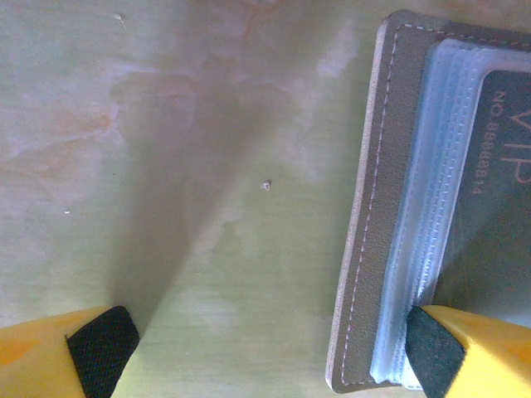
The vertical direction in the picture that takes the thin credit card @ (485, 275) to the grey card holder @ (408, 35) is up.
Direction to move the gripper sideways, away from the thin credit card @ (485, 275): left.
In the image, the sideways direction away from the grey card holder @ (408, 35) for the gripper is left.
